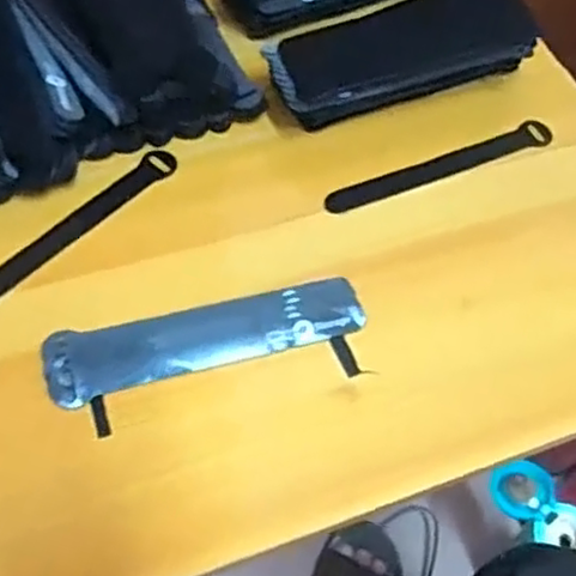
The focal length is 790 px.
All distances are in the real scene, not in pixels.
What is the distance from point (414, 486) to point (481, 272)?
6.21 inches

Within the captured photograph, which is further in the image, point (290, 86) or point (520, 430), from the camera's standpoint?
point (290, 86)

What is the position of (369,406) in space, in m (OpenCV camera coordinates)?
(0.051, 0.074, 0.492)

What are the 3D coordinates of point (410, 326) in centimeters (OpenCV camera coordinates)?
(8.1, 2.5, 52.0)

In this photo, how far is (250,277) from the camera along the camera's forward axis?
538 mm

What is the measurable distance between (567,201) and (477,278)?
0.102m

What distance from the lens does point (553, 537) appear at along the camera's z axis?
74.5cm

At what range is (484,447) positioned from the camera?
1.585 feet

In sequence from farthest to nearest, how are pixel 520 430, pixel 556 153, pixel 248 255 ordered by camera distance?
pixel 556 153
pixel 248 255
pixel 520 430

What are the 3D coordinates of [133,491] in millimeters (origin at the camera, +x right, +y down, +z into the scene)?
(-89, 118, 464)

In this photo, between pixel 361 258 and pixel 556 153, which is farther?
pixel 556 153

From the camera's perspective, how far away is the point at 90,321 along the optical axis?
51.5 cm

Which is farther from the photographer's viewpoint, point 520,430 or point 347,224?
point 347,224

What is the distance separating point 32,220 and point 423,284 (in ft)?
0.893

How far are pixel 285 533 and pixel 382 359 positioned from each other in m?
0.124

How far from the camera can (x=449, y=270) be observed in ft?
1.782

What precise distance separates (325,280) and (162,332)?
4.48 inches

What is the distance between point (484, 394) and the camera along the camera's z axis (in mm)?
495

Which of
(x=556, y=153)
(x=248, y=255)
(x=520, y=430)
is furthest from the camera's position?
(x=556, y=153)

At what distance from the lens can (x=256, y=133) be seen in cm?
61.5

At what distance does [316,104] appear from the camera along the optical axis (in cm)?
57.3

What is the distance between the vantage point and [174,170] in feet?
1.935

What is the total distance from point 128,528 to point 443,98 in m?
0.406
